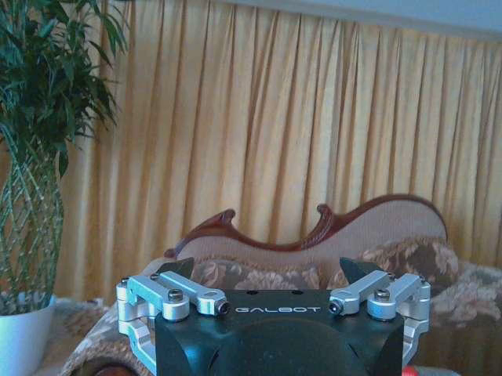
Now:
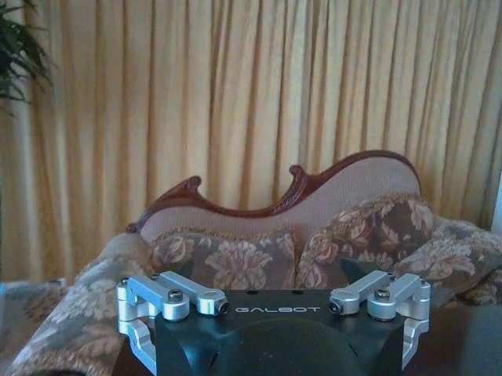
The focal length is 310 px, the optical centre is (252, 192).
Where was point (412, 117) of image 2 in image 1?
[439, 165]
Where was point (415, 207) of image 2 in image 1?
[439, 250]
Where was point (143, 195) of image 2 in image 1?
[181, 225]
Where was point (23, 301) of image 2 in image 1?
[64, 317]
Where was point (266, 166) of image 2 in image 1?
[295, 205]
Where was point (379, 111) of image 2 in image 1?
[405, 158]
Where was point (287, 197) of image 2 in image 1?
[314, 233]
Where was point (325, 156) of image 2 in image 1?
[352, 197]
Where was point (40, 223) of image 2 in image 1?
[87, 245]
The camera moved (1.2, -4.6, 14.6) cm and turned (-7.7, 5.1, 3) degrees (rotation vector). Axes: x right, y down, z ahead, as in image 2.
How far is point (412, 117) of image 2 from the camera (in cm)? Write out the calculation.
Match in image 1: (439, 165)
Lens distortion: small
With the camera's turn undone = (439, 165) rotated by (7.7, -5.1, -3) degrees = (404, 116)
Parallax in x = 404 - 412 = -8 px, too small to triangulate
Depth ≈ 240.4 cm
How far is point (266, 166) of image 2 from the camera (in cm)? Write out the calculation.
Match in image 1: (295, 205)
Lens distortion: small
With the camera's turn undone = (295, 205) rotated by (7.7, -5.1, -3) degrees = (267, 162)
Parallax in y = 162 - 166 = -4 px, too small to triangulate
Depth ≈ 222.7 cm
